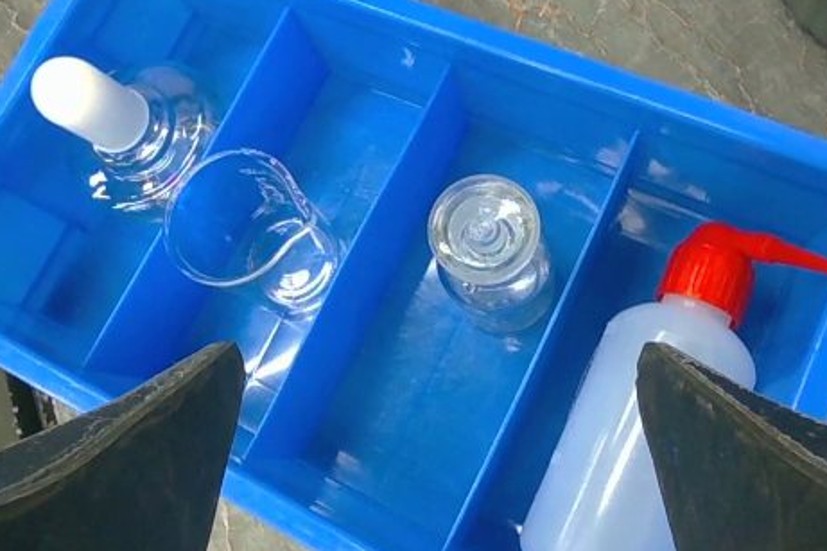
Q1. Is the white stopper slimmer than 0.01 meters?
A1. No.

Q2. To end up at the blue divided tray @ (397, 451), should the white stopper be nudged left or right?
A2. right

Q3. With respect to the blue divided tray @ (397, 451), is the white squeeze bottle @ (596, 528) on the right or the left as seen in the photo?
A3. right

